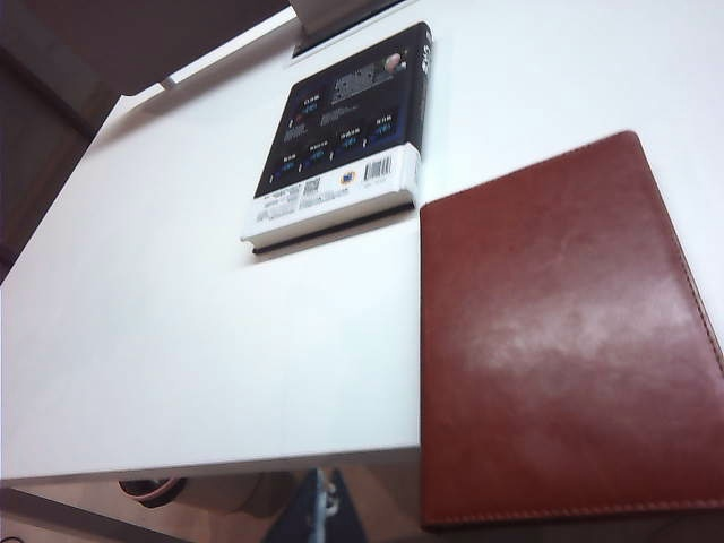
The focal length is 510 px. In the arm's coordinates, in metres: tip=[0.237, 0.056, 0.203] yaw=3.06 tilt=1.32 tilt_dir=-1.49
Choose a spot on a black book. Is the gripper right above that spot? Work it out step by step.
Black book: pixel (345, 143)
Spot straight below the gripper: below the picture
Error right in the picture ≈ -0.119 m
Error up in the picture ≈ 0.370 m
Picture right, in the arm's axes = (cos(yaw), sin(yaw)) = (cos(3.06), sin(3.06)) = (-0.997, 0.082)
Picture up, in the arm's axes = (-sin(yaw), cos(yaw)) = (-0.082, -0.997)
Move = error right · picture right + error up · picture up = -0.119 · (-0.997, 0.082) + 0.370 · (-0.082, -0.997) = (0.088, -0.379) m
Goal = tip + move = (0.237, 0.056) + (0.088, -0.379) = (0.325, -0.323) m
Distance to move = √(0.088² + (-0.379)²) = 0.389 m
Lined up (within 0.02 m)? 0.389 ≥ 0.02, so no
